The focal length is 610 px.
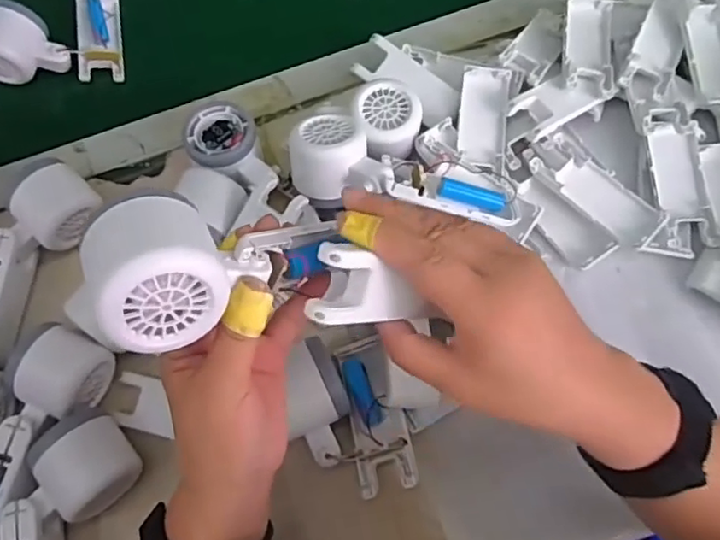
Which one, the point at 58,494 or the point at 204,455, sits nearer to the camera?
the point at 204,455

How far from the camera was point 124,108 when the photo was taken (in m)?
0.578

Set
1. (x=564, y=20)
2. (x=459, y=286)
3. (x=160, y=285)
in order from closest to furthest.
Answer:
(x=160, y=285), (x=459, y=286), (x=564, y=20)

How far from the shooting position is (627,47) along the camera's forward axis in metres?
0.517

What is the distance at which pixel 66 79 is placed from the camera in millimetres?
549

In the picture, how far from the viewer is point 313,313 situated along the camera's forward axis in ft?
0.949

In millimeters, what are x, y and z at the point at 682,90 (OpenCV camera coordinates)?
(258, -145, 504)

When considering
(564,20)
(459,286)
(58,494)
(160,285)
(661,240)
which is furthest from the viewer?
(564,20)

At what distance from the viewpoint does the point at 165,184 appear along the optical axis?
1.644ft

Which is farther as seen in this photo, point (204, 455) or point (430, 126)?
point (430, 126)

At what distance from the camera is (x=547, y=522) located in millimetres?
413

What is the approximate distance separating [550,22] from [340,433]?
1.290ft

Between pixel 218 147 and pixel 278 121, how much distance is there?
0.078 metres

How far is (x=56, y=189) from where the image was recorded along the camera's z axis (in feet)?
1.522

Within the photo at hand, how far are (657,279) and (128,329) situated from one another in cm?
39.9

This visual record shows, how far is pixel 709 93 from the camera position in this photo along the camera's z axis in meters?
0.501

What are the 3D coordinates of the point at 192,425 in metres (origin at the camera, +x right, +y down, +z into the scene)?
(-0.082, 0.075, 0.294)

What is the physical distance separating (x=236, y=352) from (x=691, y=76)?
1.444 ft

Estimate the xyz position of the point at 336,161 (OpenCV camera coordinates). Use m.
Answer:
(-0.018, -0.080, 0.440)

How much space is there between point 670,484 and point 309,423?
21.7 cm

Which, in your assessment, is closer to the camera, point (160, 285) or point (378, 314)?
point (160, 285)

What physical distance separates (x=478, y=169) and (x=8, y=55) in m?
0.415

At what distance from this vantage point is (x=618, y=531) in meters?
0.400
